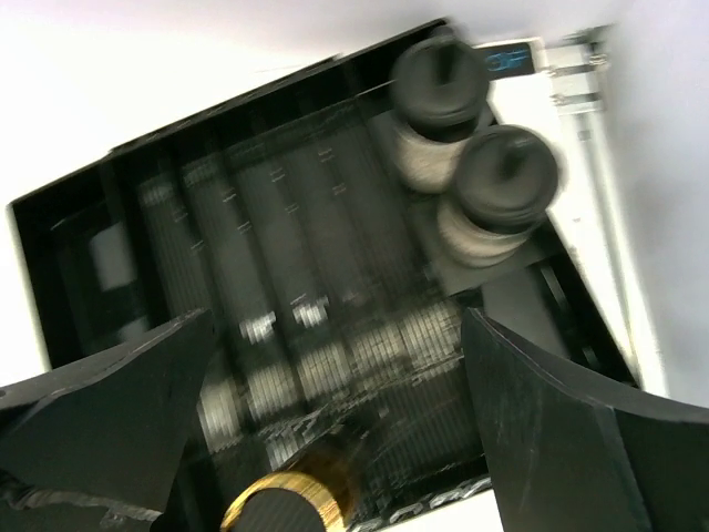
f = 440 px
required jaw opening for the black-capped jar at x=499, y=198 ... 6 centimetres
